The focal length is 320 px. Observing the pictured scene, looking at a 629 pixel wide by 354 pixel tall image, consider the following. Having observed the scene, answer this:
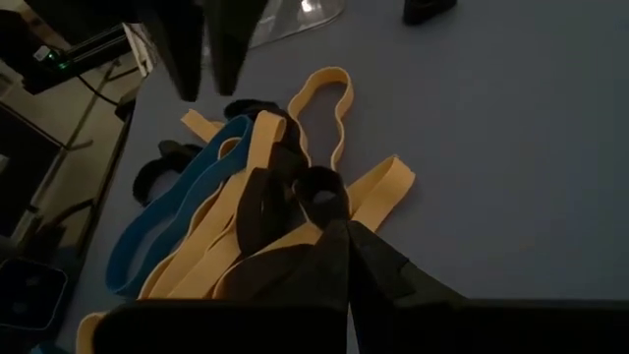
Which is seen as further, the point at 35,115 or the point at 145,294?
the point at 35,115

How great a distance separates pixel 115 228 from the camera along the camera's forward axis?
0.888 feet

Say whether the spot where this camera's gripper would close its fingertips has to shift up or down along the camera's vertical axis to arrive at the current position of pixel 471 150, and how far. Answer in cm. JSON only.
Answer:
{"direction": "up", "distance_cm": 3.6}

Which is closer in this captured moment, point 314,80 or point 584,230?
point 584,230

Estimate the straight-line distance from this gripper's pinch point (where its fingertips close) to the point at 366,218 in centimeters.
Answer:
7.9

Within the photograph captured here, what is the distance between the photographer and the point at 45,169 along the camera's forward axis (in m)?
2.19

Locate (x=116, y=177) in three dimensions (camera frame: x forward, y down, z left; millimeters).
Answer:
(315, -2, 199)

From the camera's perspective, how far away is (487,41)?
24.7 cm

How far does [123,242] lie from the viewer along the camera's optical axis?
241 mm

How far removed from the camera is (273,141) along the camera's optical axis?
21.0 cm

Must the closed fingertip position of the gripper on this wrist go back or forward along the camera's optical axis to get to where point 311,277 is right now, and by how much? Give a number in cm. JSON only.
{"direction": "back", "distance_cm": 4.4}

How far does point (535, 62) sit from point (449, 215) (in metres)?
0.13

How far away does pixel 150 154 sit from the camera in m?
0.32

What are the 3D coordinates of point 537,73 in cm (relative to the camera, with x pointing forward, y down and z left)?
(21.4, -7.2, -14.9)

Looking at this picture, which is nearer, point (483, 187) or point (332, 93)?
point (483, 187)

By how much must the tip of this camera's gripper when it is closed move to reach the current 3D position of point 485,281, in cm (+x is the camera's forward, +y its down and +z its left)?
(4.5, 3.1, -7.1)

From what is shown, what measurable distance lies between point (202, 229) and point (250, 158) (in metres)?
0.06

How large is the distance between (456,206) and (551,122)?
8.0 centimetres

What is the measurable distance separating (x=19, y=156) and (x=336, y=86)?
103.96 inches

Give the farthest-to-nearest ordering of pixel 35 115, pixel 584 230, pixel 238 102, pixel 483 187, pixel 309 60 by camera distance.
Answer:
pixel 35 115 > pixel 309 60 > pixel 238 102 > pixel 483 187 > pixel 584 230

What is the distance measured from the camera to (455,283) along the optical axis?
0.519 ft

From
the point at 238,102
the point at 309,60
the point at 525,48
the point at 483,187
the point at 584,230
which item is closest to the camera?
the point at 584,230

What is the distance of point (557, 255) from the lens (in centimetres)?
15.0

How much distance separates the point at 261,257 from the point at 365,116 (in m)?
0.13

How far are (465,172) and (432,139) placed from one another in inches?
1.33

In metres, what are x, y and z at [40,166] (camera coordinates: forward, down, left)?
(2.164, -0.086, 1.888)

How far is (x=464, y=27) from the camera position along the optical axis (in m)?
0.27
